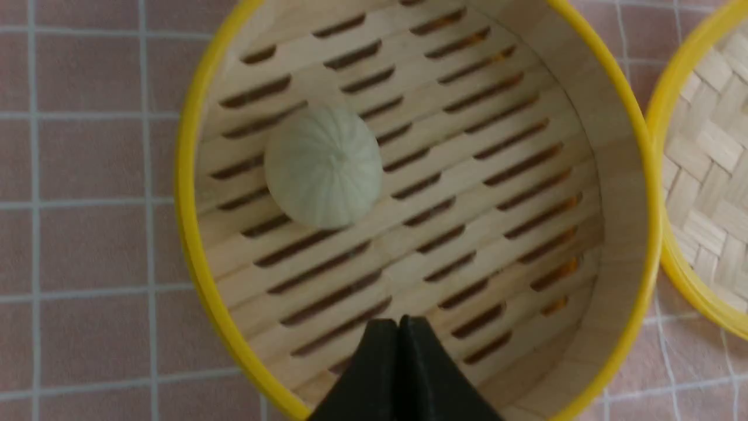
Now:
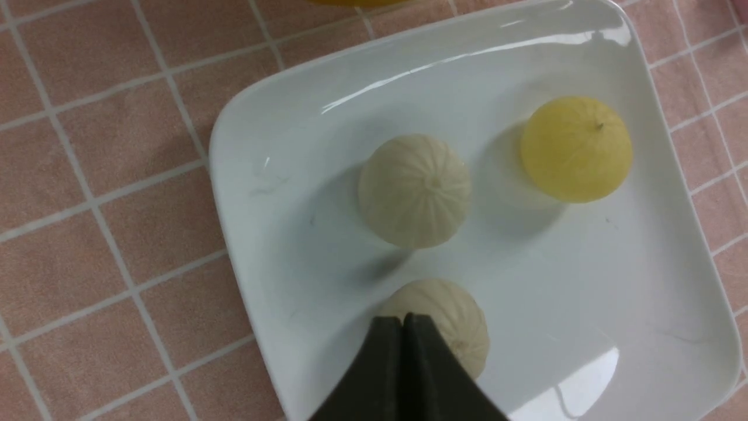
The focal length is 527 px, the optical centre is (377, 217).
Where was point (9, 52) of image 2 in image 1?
[20, 401]
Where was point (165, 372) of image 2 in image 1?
out of view
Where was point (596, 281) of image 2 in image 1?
out of view
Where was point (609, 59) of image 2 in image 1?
out of view
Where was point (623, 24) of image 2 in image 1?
out of view
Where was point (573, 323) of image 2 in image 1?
out of view
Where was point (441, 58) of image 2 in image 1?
out of view
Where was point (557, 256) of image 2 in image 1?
out of view
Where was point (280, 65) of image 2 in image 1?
out of view
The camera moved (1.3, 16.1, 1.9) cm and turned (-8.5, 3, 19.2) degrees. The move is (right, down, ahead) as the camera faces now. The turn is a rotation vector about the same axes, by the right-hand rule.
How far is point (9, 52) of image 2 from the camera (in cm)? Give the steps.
Same point in image 1: (20, 401)
Lens distortion: small
Corrected for the turn = (20, 401) rotated by (8.5, -3, -19.2) degrees = (67, 430)
Parallax in y = 430 - 52 = 378 px
Pixels from centre = 430 - 217 = 213 px
Depth = (focal length × move down - pixels from centre × move ahead) / parallax = (527 × 16.1 - 213 × 1.9) / 378 = (8484.7 - 404.7) / 378 = 8080 / 378 = 21.4 cm
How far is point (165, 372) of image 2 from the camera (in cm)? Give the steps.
Same point in image 1: out of view, so can't triangulate
Depth by eye ≈ 22.3 cm
